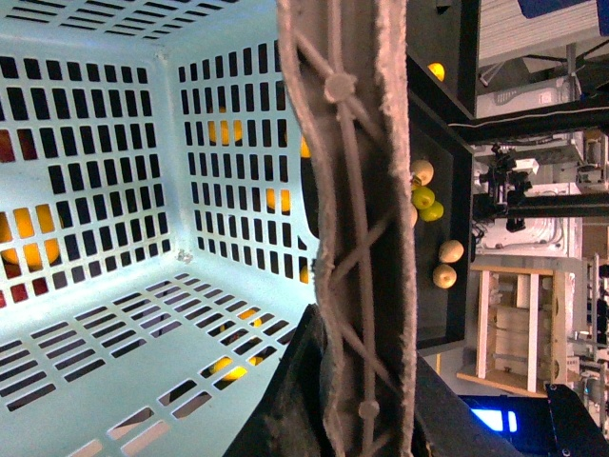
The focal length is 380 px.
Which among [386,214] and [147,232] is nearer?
[386,214]

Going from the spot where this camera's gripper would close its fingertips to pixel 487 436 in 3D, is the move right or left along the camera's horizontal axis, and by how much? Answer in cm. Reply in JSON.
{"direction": "right", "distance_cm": 2.2}

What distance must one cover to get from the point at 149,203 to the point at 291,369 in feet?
1.005

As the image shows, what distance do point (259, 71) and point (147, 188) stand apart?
145mm

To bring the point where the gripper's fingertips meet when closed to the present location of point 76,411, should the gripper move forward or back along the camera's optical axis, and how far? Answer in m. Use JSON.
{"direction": "forward", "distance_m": 0.122}

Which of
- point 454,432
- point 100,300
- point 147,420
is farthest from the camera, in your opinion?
point 100,300

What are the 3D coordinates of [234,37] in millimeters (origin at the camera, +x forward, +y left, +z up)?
(273, 50, 142)

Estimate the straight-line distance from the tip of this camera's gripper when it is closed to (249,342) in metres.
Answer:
0.277

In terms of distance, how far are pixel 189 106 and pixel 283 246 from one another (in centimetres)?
14.4

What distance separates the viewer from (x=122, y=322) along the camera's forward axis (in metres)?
0.295

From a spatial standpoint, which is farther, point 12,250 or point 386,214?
point 12,250

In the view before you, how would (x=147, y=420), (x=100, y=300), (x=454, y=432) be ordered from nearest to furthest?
(x=454, y=432), (x=147, y=420), (x=100, y=300)

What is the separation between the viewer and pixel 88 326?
0.322 metres

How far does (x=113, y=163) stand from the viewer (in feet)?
1.033

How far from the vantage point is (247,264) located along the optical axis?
1.103 ft

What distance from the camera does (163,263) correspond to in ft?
1.179

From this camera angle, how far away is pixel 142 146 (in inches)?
12.69

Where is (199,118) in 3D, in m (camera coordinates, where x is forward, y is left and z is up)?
(0.321, 0.089, 0.097)

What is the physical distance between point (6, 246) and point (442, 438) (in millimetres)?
303

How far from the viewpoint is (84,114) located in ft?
0.951

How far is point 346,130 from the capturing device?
70mm

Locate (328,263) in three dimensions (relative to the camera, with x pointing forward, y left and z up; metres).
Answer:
(0.071, -0.005, -0.006)

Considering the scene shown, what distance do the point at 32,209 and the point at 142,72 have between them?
0.450ft

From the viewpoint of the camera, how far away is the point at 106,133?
0.997 feet

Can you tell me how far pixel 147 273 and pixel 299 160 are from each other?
182mm

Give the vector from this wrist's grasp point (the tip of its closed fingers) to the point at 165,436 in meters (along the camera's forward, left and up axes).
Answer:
(0.111, 0.087, -0.093)
